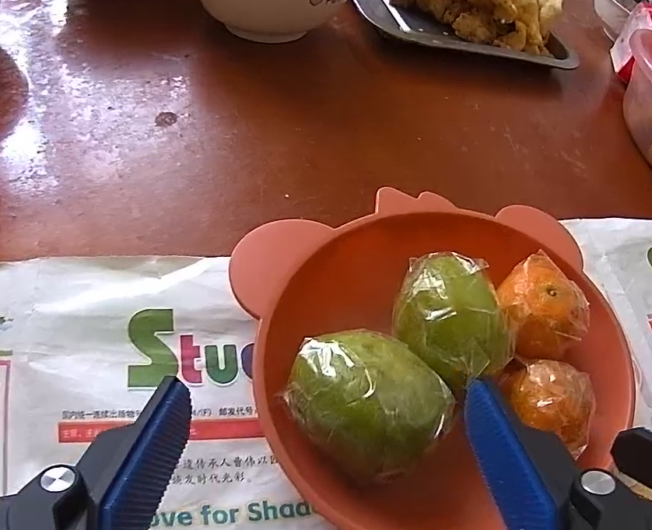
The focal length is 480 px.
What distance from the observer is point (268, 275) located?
0.165m

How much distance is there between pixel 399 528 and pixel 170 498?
73 mm

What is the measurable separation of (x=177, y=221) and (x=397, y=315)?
10.4cm

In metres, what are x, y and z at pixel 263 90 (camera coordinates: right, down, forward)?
(-0.036, -0.101, 0.265)

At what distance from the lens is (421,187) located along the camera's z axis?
0.242 m

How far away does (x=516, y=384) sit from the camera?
158mm

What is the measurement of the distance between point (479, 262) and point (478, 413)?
0.240 feet

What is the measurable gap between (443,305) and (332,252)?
0.153 feet

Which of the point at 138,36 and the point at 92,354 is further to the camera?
the point at 138,36

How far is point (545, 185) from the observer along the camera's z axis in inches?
10.47

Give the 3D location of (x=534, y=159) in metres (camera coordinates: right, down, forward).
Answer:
(0.132, -0.067, 0.278)

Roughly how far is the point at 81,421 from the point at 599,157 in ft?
1.138

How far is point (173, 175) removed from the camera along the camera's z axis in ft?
0.711

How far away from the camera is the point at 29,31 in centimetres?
27.1

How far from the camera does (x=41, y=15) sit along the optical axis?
0.284 m

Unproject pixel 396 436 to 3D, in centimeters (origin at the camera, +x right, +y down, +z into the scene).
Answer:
(2.0, 4.8, 12.9)

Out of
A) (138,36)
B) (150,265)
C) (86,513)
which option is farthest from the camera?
(138,36)

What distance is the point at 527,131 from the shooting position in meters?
0.295

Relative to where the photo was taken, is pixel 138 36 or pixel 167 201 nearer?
pixel 167 201

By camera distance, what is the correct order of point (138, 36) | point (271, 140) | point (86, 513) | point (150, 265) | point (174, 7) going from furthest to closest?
1. point (174, 7)
2. point (138, 36)
3. point (271, 140)
4. point (150, 265)
5. point (86, 513)

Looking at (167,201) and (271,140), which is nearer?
(167,201)

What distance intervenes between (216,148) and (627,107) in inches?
12.77

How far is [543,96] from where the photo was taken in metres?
0.328
